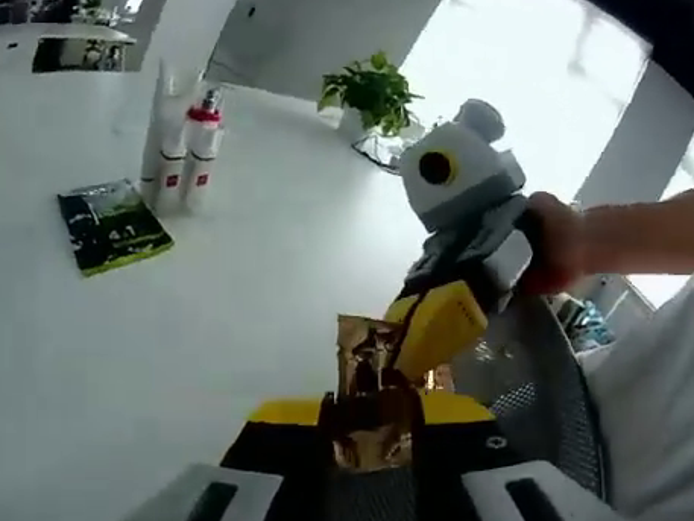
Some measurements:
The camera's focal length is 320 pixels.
Depth of point (521, 44) from the viewer? Use a full sentence.

Relative to the camera, point (521, 44) sits at a depth of 184.4 centimeters.

Taking 49 centimeters as the threshold, is point (207, 371) beyond it from the camera? Write 1 for yes and 0 for no.

0

What distance separates point (359, 43) from point (283, 394)? Use a full sentence.

Taking depth into account, point (359, 43) and point (283, 394) are 294.5 centimeters apart.

What's the camera-distance offset of point (283, 394) beyond point (178, 388)? Use a full sentence.

Along the viewing axis, point (283, 394) lies beyond point (178, 388) by 4.3 centimeters.

Quick check: how far is point (192, 327) from point (339, 25)? Use a full sentence.

A straight line from point (192, 327) to point (339, 25) would be 307.9 centimeters long.

